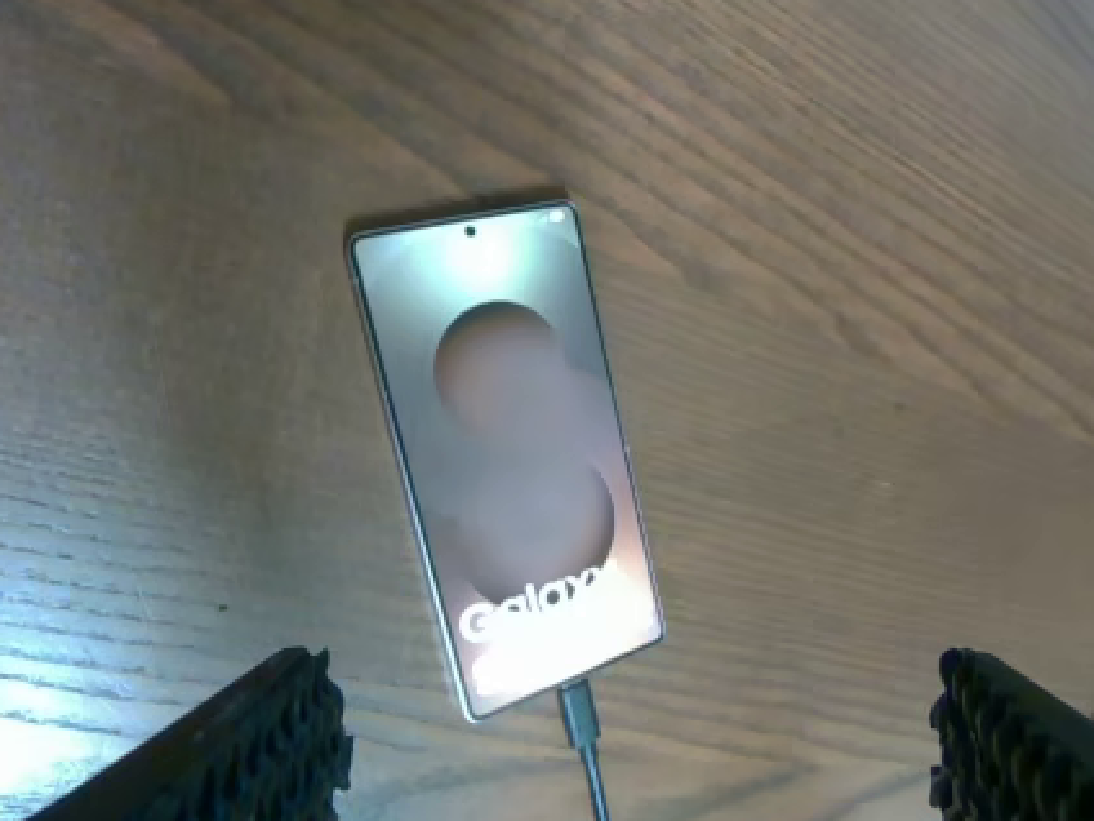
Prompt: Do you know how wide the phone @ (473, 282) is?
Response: About 0.076 metres, judging by the image.

